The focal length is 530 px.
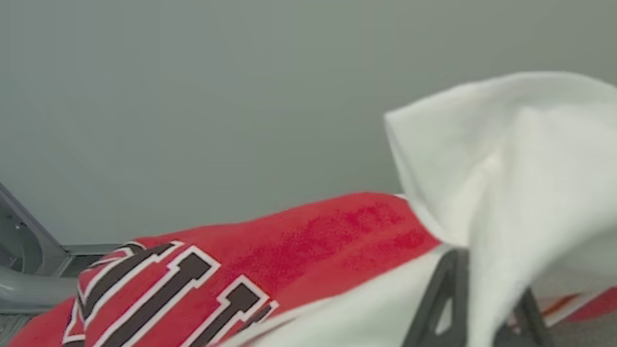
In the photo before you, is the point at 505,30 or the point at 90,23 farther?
the point at 90,23

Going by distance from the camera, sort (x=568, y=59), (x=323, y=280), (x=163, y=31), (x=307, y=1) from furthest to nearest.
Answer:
(x=163, y=31), (x=307, y=1), (x=568, y=59), (x=323, y=280)

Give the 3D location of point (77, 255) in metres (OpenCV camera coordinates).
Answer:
(-0.317, 0.120, 0.847)

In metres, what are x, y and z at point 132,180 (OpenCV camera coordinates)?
(-0.203, 0.012, 0.717)

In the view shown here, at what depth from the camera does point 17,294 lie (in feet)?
2.515

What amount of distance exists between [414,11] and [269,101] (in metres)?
0.183

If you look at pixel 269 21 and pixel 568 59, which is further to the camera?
pixel 269 21

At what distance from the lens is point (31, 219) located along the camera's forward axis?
0.822m

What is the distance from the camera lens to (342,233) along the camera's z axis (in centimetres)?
20.0

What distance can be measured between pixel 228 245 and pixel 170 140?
0.462m

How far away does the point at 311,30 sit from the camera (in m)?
0.509

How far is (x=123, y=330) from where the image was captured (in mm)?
201

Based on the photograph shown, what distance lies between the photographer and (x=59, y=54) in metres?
0.615

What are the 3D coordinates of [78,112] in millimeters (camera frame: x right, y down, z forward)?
(-238, -63, 661)

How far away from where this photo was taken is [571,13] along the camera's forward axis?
419 mm

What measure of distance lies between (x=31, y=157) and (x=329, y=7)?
43.9cm

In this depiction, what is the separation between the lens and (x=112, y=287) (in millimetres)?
211

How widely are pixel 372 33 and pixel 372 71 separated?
38 mm

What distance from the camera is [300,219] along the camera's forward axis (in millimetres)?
209

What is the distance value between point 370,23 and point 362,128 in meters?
0.115

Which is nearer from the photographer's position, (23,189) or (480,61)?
(480,61)

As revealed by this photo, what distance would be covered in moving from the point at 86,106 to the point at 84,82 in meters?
0.032

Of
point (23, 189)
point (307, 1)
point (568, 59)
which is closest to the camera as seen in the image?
point (568, 59)
